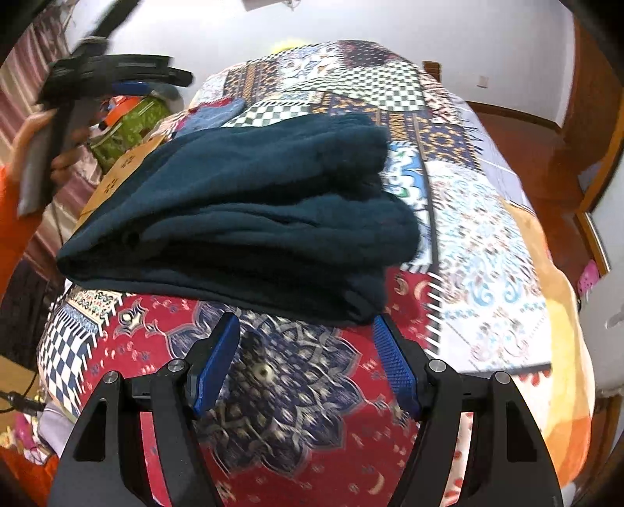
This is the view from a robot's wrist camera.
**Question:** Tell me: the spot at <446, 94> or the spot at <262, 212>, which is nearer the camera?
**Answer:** the spot at <262, 212>

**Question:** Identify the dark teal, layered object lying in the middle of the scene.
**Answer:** It is a folded piece of soft fabric, such as a blanket or towel.

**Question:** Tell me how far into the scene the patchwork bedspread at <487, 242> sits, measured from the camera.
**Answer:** roughly 178 mm

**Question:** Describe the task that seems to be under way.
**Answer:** Someone seems to be using hand-held grippers to fold or handle cloth on a bed.

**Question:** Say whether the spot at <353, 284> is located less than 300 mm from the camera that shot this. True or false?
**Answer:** true

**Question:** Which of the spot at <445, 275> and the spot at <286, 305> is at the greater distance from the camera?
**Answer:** the spot at <445, 275>

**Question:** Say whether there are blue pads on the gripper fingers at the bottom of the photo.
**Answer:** Yes, the gripper fingers have blue pads.

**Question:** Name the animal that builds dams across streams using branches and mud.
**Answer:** The beaver

